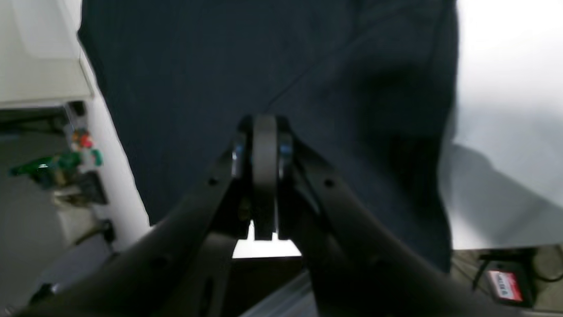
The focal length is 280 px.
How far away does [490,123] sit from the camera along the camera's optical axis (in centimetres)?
14.1

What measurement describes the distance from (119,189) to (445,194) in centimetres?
92.7

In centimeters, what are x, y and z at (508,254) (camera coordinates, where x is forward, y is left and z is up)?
(75.3, -58.9, -25.0)

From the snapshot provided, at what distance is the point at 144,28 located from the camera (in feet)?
1.212

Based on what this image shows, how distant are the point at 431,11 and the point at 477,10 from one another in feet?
0.064

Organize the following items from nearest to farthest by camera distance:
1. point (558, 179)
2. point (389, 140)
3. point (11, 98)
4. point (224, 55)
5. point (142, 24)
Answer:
point (558, 179) → point (389, 140) → point (224, 55) → point (142, 24) → point (11, 98)

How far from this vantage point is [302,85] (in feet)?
0.697

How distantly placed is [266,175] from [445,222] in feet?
0.431

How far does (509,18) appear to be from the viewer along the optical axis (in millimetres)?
127

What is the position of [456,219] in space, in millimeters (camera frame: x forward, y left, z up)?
(165, -100, -35)

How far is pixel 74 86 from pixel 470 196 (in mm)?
869

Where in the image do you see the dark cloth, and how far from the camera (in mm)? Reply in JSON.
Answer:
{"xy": [196, 53], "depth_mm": 298}

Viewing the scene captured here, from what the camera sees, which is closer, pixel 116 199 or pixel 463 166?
pixel 463 166

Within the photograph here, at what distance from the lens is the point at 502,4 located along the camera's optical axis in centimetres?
12.7

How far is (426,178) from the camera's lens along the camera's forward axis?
0.169m

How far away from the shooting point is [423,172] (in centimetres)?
17.0

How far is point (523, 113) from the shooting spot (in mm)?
131

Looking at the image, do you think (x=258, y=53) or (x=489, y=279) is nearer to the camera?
(x=258, y=53)
